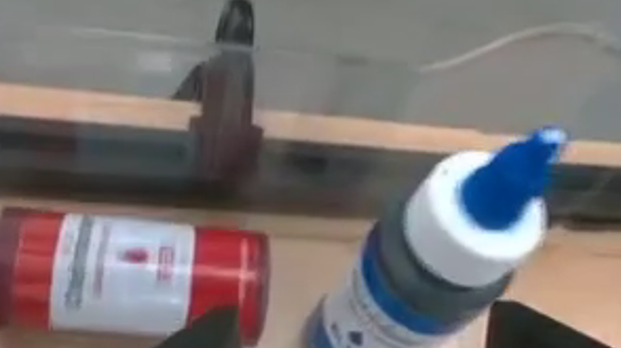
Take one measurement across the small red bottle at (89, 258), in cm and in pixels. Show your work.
Physical size ≈ 3.3 cm
Opposite edges: (83, 330), (93, 216)
Size in the image = √((93 − 83)² + (330 − 216)²) = 114 px
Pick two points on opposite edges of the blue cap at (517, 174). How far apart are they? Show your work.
Physical size ≈ 1.2 cm
Opposite edges: (497, 154), (539, 196)
Size in the image = √((539 − 497)² + (196 − 154)²) = 59 px
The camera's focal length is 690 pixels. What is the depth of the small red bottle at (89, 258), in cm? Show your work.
Depth = focal length × physical size / size in the image = 690 × 3.3 / 114 = 20.0 cm
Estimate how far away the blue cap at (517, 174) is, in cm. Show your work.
Depth = focal length × physical size / size in the image = 690 × 1.2 / 59 = 14.0 cm
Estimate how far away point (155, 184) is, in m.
0.232
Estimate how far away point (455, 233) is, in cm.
14.7
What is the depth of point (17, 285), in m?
0.189
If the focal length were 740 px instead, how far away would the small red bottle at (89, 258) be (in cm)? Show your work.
Depth = focal length × physical size / size in the image = 740 × 3.3 / 114 = 21.4 cm
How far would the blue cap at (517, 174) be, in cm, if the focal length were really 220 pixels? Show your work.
Depth = focal length × physical size / size in the image = 220 × 1.2 / 59 = 4.5 cm
